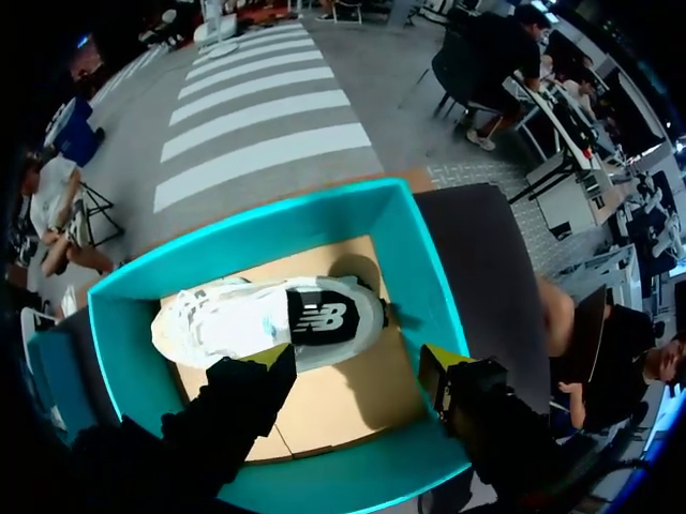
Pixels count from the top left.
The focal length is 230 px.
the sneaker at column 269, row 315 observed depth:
6.8 inches.
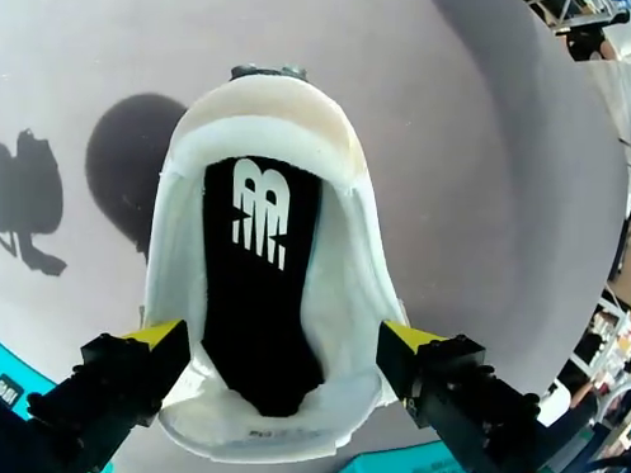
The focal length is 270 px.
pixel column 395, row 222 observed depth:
7.6 inches.
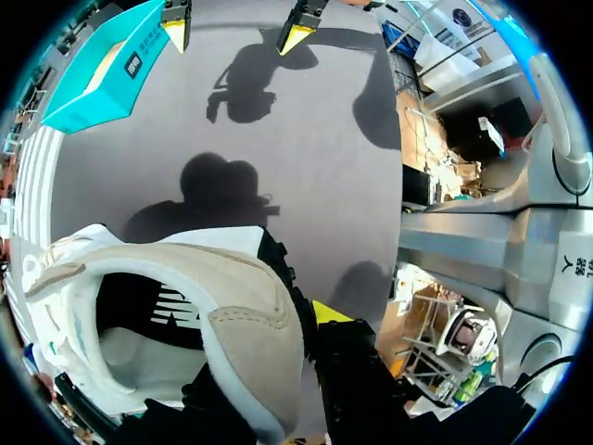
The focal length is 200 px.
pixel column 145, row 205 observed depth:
11.6 inches.
